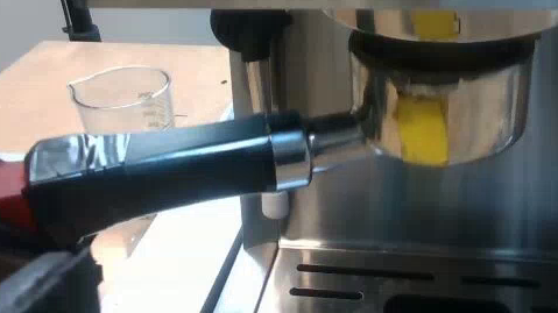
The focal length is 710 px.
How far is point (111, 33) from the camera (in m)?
1.015
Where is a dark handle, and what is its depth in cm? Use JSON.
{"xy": [91, 183], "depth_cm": 20.7}
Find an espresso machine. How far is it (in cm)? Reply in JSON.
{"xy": [466, 23], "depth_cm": 19.4}
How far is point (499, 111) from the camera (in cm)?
21.8
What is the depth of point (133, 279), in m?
0.353
